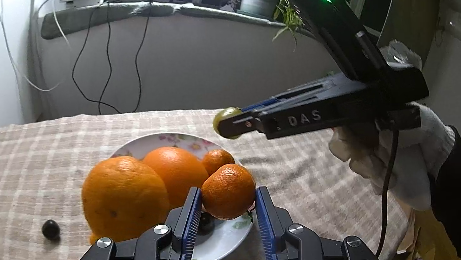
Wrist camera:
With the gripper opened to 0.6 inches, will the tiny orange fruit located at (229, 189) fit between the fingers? no
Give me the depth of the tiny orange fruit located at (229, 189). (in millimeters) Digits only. 111
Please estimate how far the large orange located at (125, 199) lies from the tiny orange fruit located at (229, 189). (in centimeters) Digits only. 6.9
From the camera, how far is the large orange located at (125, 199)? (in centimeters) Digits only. 11.2
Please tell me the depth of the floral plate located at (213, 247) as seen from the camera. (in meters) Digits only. 0.163
